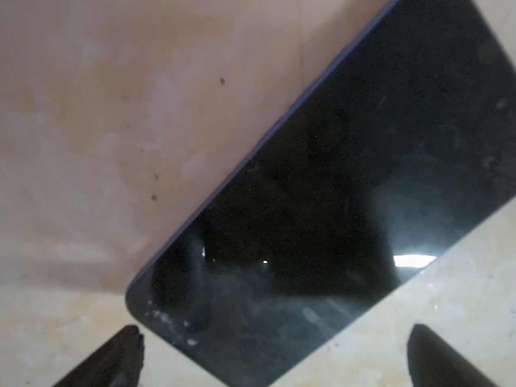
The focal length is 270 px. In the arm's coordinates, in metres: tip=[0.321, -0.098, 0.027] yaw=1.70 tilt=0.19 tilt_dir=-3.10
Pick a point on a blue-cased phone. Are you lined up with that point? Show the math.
Blue-cased phone: pixel (339, 182)
Going straight down, the gripper lands at: (271, 315)
Gap right in the picture ≈ 0.023 m
Gap up in the picture ≈ 0.051 m
Picture right, in the arm's axes = (cos(yaw), sin(yaw)) = (cos(1.70), sin(1.70)) = (-0.129, 0.992)
Picture up, in the arm's axes = (-sin(yaw), cos(yaw)) = (-0.992, -0.129)
Move = gap right × picture right + gap up × picture up = 0.023 × (-0.129, 0.992) + 0.051 × (-0.992, -0.129) = (-0.054, 0.016) m
Goal = tip + move = (0.321, -0.098) + (-0.054, 0.016) = (0.267, -0.082) m
Length of the move = √((-0.054)² + 0.016²) = 0.056 m
Lined up (within 0.02 m)? 0.056 ≥ 0.02, so no
